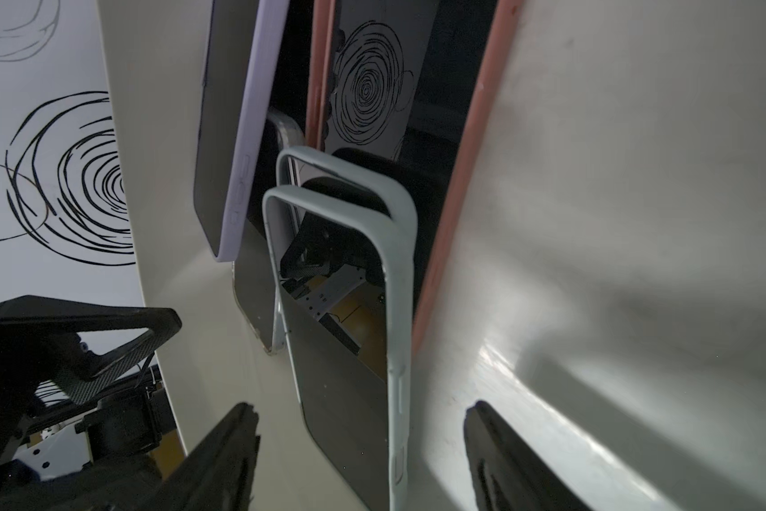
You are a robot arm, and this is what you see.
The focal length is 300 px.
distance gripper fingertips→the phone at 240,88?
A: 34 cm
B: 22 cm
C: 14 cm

C: 14 cm

